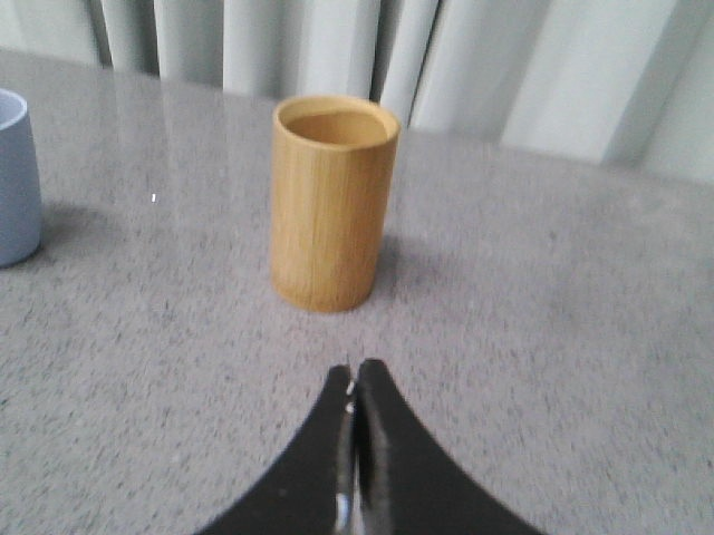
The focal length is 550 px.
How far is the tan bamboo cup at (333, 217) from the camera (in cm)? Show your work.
Actual span ~ 14.9 cm
Opposite edges: (331, 311), (337, 96)
Apparent span = sqrt((337 - 331)**2 + (311 - 96)**2) = 215 px
Depth = focal length * actual span / apparent span = 550 * 14.9 / 215 = 38.1 cm
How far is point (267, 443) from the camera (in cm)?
30.1
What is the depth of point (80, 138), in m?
0.56
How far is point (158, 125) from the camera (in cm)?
59.9
